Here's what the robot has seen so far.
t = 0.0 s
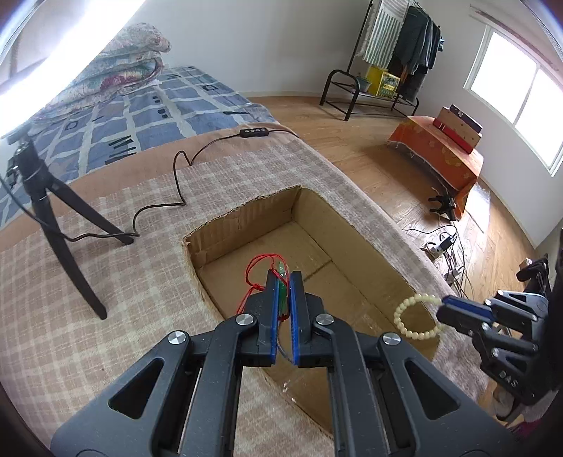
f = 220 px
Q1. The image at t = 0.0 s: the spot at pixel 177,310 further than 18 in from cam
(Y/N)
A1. N.

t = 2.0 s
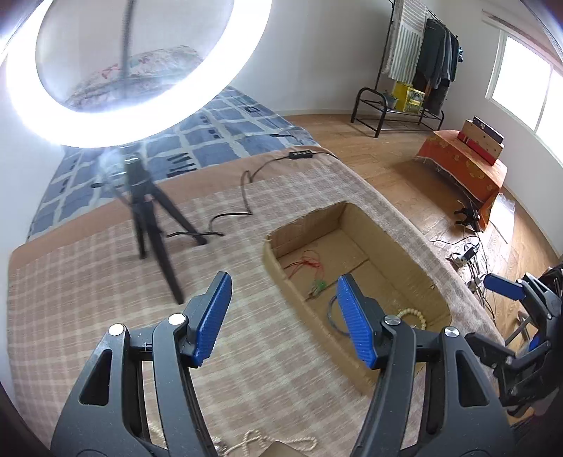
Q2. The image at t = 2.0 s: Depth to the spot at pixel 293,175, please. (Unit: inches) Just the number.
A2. 19.5

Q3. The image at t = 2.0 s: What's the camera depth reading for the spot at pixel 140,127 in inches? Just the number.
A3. 6.0

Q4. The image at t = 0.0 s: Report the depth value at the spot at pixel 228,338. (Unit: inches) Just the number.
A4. 2.6

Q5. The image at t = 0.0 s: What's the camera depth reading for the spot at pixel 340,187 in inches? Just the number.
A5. 15.2

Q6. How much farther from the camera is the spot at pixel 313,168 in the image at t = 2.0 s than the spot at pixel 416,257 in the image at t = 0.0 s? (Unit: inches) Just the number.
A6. 8.8

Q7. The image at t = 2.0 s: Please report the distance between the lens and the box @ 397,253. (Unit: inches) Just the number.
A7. 11.7

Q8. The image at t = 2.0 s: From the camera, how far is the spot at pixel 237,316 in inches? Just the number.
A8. 10.5

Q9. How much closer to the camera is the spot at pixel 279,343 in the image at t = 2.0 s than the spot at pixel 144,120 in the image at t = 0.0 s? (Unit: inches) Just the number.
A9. 9.5

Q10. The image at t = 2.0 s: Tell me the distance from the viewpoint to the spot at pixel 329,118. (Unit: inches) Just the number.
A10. 70.3

